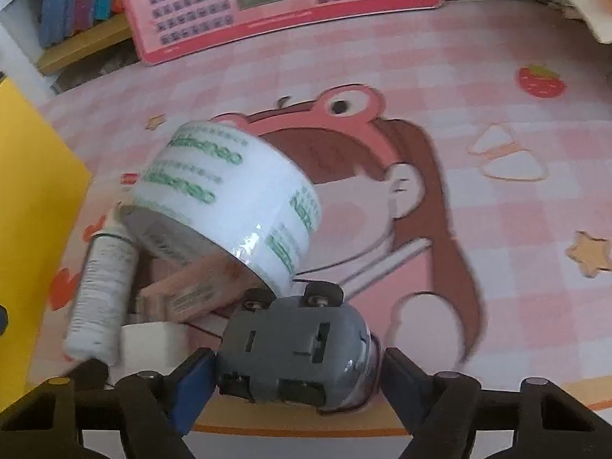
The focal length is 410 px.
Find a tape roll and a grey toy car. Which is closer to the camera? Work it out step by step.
Tape roll: at (223, 200), depth ~ 14.7 cm
Grey toy car: at (296, 351), depth ~ 12.0 cm
Compare the depths: 12.0 < 14.7
Closer: grey toy car
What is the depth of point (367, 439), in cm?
15.5
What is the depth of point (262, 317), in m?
0.132
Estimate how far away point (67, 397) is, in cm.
7.6
